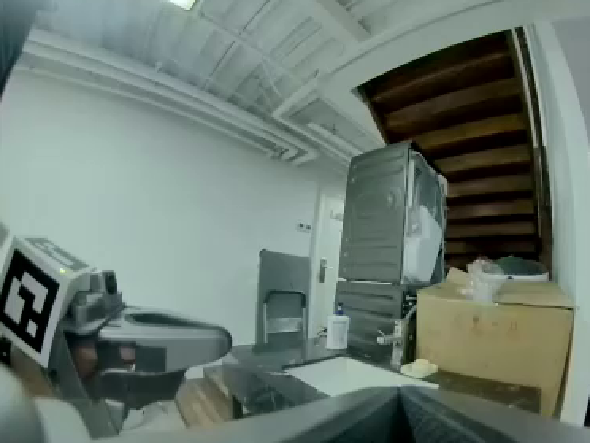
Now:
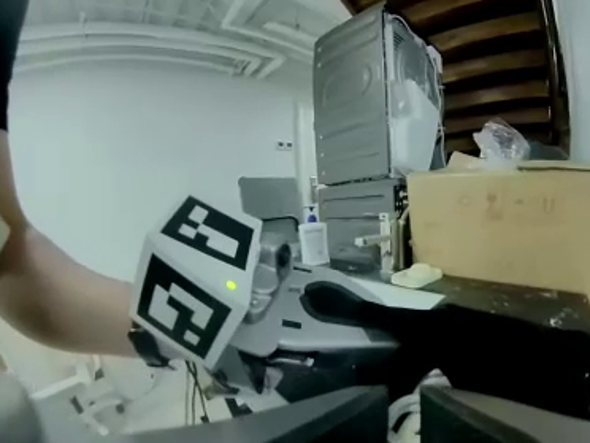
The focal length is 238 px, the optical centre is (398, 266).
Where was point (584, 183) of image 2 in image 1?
[539, 314]
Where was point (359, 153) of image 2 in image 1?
[377, 260]
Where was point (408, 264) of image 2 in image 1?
[411, 357]
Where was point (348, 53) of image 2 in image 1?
[377, 176]
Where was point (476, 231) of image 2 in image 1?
[464, 340]
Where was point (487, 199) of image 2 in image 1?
[473, 319]
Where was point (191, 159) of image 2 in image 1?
[221, 223]
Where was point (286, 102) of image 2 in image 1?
[311, 189]
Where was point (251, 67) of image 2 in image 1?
[288, 154]
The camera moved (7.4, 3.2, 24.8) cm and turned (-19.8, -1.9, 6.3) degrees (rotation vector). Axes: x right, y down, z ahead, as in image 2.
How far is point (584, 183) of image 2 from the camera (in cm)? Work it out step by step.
In image 1: (539, 314)
Lens distortion: too large to triangulate
Estimated depth: about 38.4 cm
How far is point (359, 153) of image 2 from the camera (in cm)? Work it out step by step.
In image 1: (377, 260)
Lens distortion: too large to triangulate
Estimated depth: about 101.0 cm
